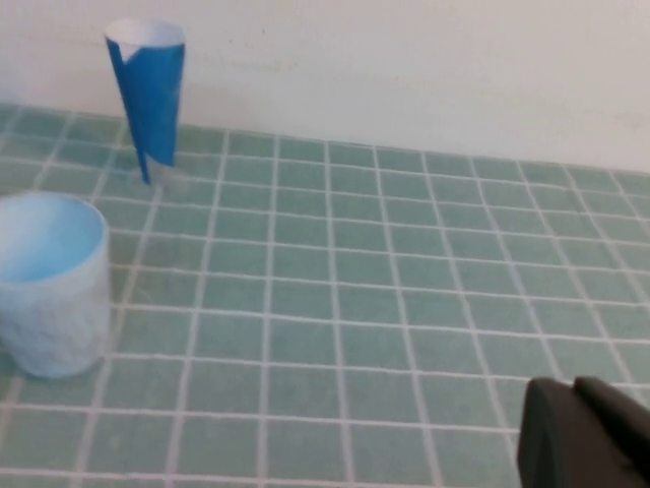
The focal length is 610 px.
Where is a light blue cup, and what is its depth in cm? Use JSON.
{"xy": [55, 282], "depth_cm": 31.3}
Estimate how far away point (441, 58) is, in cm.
54.4
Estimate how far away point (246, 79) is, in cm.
56.1
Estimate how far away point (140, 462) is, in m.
0.328
